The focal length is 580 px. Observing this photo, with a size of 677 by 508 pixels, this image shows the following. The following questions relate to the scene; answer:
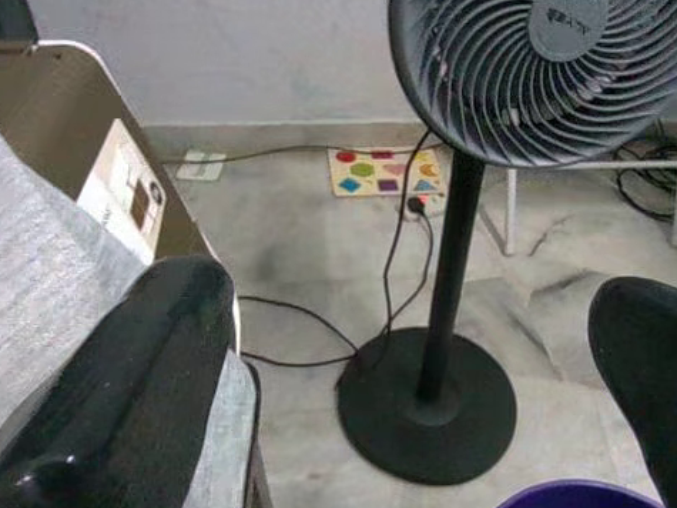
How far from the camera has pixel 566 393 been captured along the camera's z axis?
0.960 meters

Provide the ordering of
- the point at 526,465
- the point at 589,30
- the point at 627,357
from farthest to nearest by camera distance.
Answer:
the point at 526,465 > the point at 589,30 > the point at 627,357

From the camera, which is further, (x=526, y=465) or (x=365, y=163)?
(x=365, y=163)

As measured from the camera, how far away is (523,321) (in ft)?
3.501

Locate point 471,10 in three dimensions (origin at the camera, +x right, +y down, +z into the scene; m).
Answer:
(0.098, -0.178, 0.422)

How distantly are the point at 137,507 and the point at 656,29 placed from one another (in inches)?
19.46

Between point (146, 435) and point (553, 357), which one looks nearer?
point (146, 435)

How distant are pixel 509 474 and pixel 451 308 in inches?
11.38

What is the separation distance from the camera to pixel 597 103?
0.465 meters

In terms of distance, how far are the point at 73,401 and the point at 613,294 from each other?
82 mm

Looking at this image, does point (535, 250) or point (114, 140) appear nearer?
point (114, 140)

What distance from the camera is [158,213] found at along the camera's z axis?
0.318 meters

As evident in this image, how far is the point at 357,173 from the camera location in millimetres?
1385

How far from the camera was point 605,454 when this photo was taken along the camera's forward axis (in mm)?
883

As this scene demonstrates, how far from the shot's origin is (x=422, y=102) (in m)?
0.457

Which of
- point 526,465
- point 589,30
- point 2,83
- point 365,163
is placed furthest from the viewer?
point 365,163

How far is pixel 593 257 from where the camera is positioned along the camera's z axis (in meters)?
1.196

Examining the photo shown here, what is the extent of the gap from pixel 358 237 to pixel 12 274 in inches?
42.80

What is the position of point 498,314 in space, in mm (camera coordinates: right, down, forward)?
(301, 115, 1077)

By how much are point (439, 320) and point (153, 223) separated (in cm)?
55.7

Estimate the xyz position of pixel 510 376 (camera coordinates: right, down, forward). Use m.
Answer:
(0.297, 0.211, 0.981)

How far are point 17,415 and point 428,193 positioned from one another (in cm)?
129.5

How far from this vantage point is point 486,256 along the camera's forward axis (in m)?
1.190
